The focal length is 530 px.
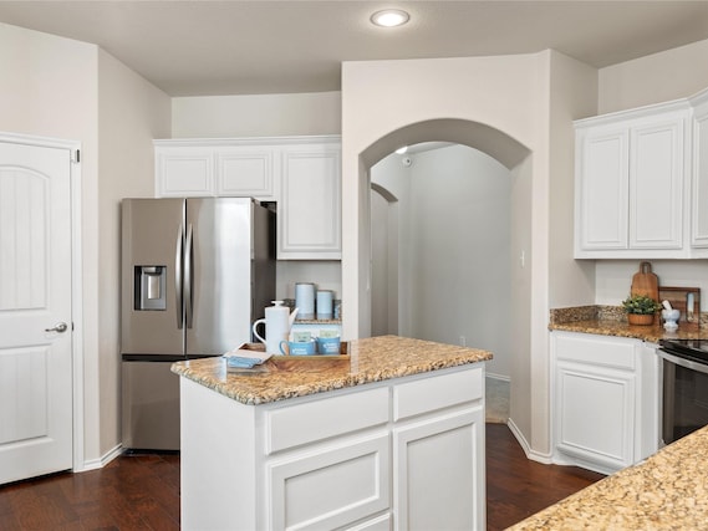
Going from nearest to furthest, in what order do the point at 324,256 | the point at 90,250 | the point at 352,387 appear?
1. the point at 352,387
2. the point at 90,250
3. the point at 324,256

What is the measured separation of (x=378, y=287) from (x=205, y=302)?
3.75 m

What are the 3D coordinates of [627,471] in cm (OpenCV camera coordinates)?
(52, 39, 101)

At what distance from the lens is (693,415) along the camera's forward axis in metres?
2.70

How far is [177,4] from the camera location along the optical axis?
2.90 meters

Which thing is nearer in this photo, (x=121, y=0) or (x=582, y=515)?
(x=582, y=515)

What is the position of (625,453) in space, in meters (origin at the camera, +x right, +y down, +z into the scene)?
(1.62, 1.12, 3.20)

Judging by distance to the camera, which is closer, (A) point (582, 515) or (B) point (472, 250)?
(A) point (582, 515)

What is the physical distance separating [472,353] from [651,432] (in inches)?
61.4

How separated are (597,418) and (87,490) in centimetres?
313

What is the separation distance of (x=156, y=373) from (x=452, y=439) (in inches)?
90.2

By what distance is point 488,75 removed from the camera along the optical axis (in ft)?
11.9

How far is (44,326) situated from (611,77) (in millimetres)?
4247

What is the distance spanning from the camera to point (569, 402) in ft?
11.4

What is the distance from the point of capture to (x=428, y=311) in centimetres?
670

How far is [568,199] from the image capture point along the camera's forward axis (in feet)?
12.1

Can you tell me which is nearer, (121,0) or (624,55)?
(121,0)

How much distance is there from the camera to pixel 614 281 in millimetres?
3906

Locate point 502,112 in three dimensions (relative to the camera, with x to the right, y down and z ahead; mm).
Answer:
(1008, -1044, 3622)

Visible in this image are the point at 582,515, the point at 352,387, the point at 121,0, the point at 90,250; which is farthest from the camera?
the point at 90,250

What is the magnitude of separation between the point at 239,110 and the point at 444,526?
3.73 m

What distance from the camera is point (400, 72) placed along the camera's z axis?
3.68 m

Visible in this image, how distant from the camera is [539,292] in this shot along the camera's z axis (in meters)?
3.62
